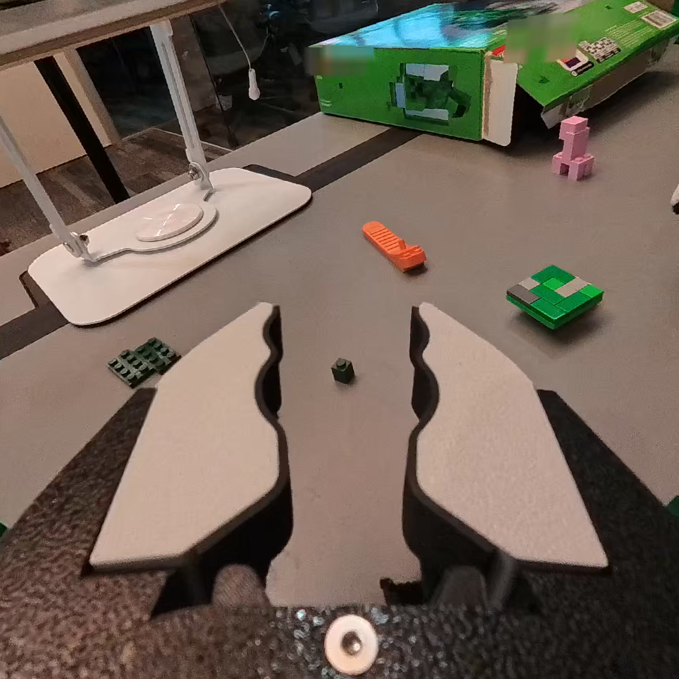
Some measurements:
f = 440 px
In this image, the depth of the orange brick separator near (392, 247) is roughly 30.2 centimeters.
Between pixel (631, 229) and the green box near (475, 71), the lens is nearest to pixel (631, 229).
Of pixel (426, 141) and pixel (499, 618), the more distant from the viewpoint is pixel (426, 141).
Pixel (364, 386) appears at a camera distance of 22.2 centimeters.
